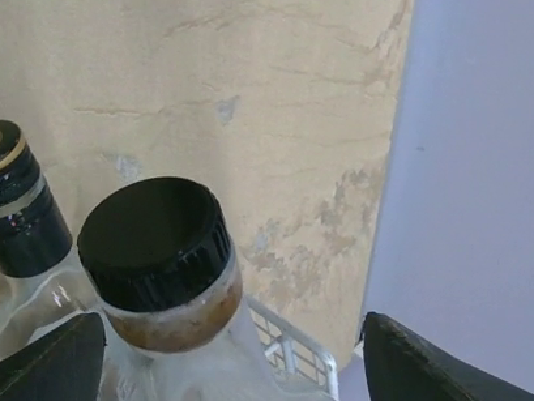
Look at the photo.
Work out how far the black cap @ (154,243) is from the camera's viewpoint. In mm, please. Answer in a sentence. It's roughly 102 mm from the lens.
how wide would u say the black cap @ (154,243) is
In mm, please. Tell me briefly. 27 mm
